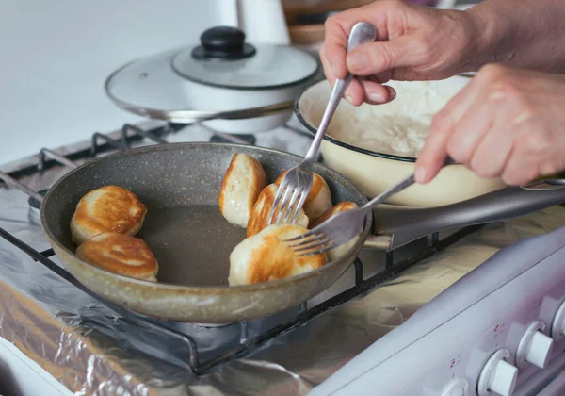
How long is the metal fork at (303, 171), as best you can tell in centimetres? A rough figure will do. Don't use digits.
seventeen centimetres
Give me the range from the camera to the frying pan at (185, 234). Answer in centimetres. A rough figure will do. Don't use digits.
seventy-eight centimetres
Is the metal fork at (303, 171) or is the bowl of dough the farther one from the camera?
the bowl of dough
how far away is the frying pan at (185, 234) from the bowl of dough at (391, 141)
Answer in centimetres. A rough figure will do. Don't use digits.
twenty-two centimetres
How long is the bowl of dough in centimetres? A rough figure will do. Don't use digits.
twenty centimetres
